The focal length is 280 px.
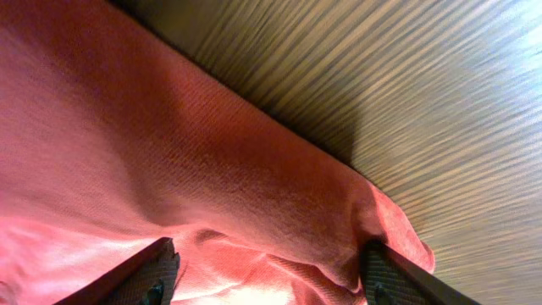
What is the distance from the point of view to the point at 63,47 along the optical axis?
69mm

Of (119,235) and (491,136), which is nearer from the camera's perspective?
(491,136)

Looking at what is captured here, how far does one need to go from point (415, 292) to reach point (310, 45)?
62 millimetres

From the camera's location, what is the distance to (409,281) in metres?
0.065

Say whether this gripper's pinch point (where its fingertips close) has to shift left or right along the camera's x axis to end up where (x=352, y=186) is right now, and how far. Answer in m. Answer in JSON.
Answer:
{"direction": "right", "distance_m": 0.025}

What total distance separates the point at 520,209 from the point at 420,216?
2.6cm

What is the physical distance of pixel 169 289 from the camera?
0.089 metres

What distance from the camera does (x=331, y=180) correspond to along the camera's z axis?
0.081m

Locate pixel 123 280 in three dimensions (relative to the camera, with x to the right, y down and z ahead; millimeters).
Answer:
(-33, 30, 62)

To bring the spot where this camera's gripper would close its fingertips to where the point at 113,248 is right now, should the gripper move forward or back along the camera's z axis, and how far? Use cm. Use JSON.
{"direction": "forward", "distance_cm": 2.4}

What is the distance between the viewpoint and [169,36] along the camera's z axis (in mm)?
69

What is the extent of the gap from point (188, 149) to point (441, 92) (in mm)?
66

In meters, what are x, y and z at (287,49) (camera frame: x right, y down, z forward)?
(0.004, -0.024, 0.065)

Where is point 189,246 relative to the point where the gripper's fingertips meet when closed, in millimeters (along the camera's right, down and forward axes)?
(-31, 3, 15)

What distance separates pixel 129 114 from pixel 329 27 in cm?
5.8

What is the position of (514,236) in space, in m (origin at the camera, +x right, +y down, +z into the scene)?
(0.079, 0.027, 0.088)

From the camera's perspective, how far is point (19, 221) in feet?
0.388

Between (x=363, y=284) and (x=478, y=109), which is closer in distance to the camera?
(x=478, y=109)

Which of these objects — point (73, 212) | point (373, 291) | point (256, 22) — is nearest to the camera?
point (256, 22)

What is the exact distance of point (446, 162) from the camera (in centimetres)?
7.5

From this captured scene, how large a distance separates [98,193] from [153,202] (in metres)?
0.022

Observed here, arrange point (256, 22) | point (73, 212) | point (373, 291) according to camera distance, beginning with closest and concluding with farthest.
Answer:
point (256, 22) → point (373, 291) → point (73, 212)

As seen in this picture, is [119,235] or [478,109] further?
[119,235]

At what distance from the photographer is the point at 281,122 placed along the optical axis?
7.9 centimetres

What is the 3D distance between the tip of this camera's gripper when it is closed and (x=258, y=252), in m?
0.011

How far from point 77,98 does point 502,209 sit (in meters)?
0.128

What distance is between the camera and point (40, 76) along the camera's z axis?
0.244 feet
